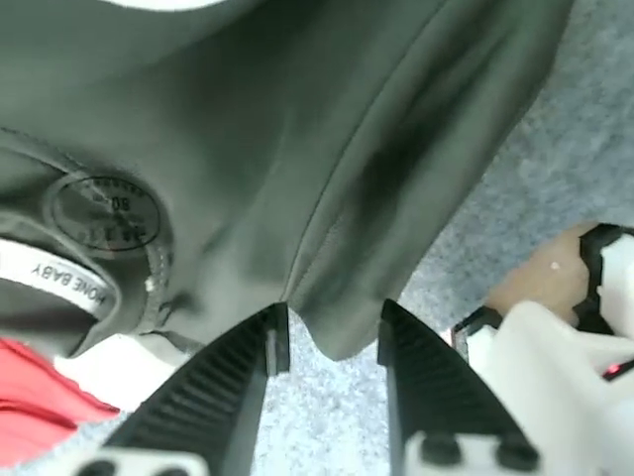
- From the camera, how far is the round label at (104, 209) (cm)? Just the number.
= 13.8
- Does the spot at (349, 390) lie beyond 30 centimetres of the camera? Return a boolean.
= False
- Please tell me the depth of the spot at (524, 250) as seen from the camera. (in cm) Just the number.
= 15.8
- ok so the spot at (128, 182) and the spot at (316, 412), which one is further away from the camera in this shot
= spot at (316, 412)
